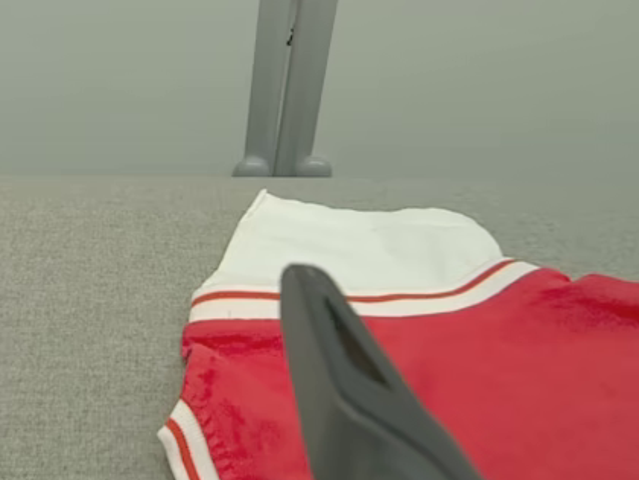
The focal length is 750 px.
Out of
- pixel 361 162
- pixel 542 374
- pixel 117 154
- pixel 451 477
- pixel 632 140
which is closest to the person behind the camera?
pixel 451 477

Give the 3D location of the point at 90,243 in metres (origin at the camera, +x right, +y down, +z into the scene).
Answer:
(-0.114, 0.001, 0.362)

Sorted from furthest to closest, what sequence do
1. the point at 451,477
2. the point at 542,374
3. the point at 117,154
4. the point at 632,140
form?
1. the point at 632,140
2. the point at 117,154
3. the point at 542,374
4. the point at 451,477

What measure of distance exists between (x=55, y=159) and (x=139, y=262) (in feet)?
1.453

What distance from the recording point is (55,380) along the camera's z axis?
0.272 meters

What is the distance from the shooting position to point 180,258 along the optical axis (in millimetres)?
363

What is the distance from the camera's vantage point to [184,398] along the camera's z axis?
25.2cm

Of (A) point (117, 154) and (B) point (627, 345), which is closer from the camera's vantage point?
(B) point (627, 345)

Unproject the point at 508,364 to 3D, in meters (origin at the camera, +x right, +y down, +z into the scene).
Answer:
(0.071, 0.049, 0.319)

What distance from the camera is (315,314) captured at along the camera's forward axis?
100mm

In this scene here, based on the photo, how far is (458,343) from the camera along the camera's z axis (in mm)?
322

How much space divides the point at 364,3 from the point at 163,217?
434 mm

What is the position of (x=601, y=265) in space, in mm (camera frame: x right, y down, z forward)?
(133, 13, 414)

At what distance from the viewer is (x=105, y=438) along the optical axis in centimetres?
25.3

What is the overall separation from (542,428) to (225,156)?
22.01 inches

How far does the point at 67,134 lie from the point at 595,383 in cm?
57.0

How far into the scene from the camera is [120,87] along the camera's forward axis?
725 mm

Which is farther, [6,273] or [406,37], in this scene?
[406,37]

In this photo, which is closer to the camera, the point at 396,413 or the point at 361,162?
the point at 396,413

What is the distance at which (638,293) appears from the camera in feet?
1.167

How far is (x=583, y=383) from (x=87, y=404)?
188mm

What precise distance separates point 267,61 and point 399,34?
13.1cm

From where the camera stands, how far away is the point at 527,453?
0.915 feet
